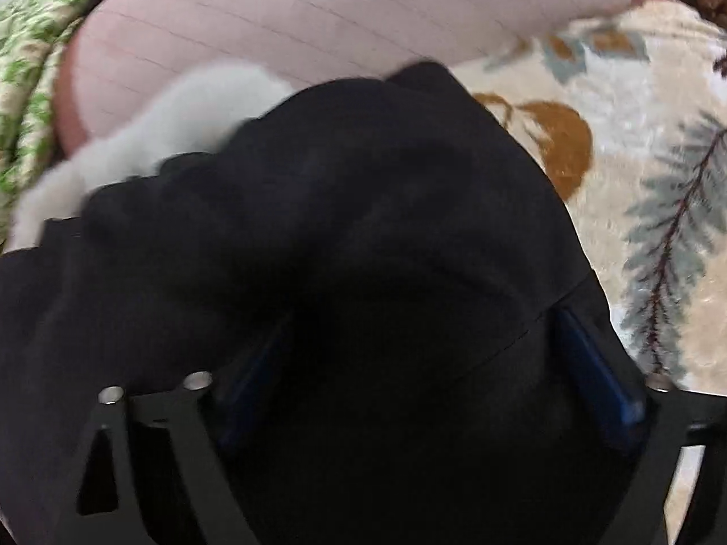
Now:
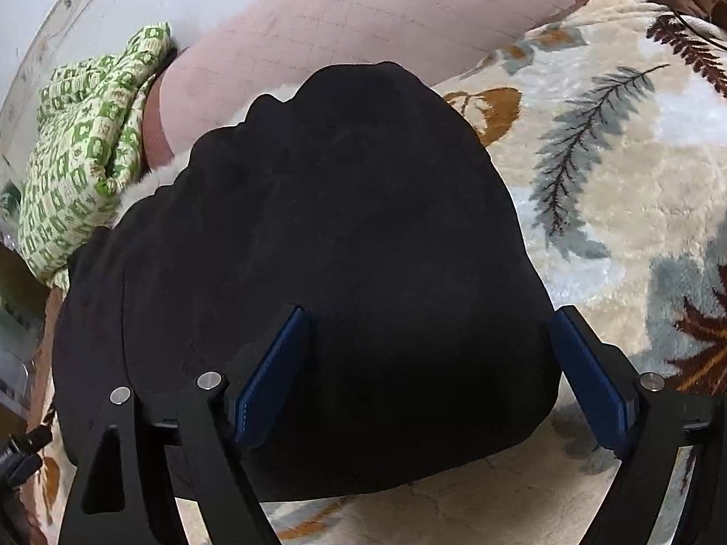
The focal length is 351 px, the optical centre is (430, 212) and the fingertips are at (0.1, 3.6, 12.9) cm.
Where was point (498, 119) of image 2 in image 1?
[561, 162]
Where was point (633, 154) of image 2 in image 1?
out of view
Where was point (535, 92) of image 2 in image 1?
[604, 124]
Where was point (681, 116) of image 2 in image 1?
out of view
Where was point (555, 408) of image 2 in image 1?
out of view
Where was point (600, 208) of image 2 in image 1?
[704, 349]
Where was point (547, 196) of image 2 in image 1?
[644, 323]
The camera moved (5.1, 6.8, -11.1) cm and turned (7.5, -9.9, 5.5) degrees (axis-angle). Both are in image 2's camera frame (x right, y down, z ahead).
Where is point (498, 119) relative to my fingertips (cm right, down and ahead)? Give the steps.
Same point in image 1: (561, 162)
Lens distortion: small
Without the rotation = (561, 162) rotated by (-7.5, 9.9, -5.5) degrees = (630, 190)
Parallax in x = 630 − 498 = 132 px
Pixels from centre = 630 − 430 = 200 px
Depth = (focal length × move right − pixels from centre × move ahead) ÷ parallax = (351 × 5.1 − 200 × (-11.1)) ÷ 132 = (1790.1 − (-2220)) ÷ 132 = 4010.1 ÷ 132 = 30.4 cm
Right of the camera ≈ 6.1 cm
Down from the camera ≈ -8.4 cm
Offset = (right, down, depth) − fingertips = (6.1, -8.4, 30.4) − (0.1, 3.6, 12.9) = (6.0, -12.0, 17.5) cm
Between the fingers? no
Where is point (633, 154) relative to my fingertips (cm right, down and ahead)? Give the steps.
Same point in image 1: out of view, so can't triangulate
Depth ≈ 20.8 cm
Right of the camera ≈ 13.9 cm
Down from the camera ≈ -4.0 cm
Offset = (right, down, depth) − fingertips = (13.9, -4.0, 20.8) − (0.1, 3.6, 12.9) = (13.8, -7.6, 7.9) cm
Between the fingers? no
